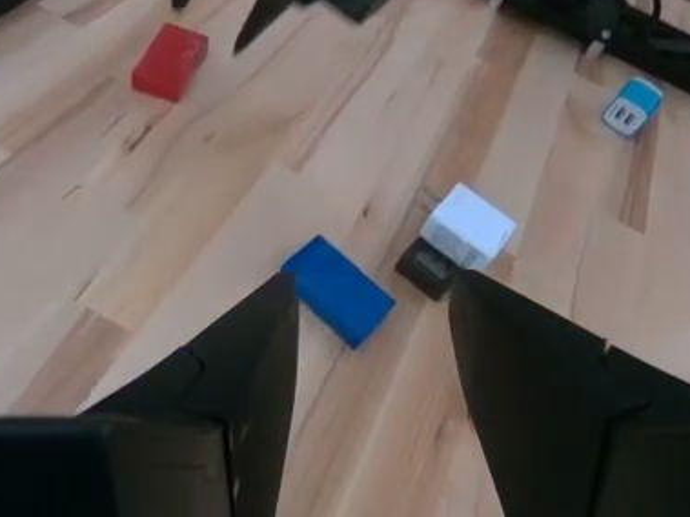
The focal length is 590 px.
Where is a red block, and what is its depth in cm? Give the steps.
Location: (175, 53)
Opposite edges: (147, 49), (191, 75)
Size in the image = √((191 - 147)² + (75 - 49)²) = 51 px
Physical size ≈ 3.7 cm
Distance from the camera = focal length × physical size / size in the image = 590 × 3.7 / 51 = 42.8 cm
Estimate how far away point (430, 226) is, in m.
0.360
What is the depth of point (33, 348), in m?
0.295
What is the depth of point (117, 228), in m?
0.346
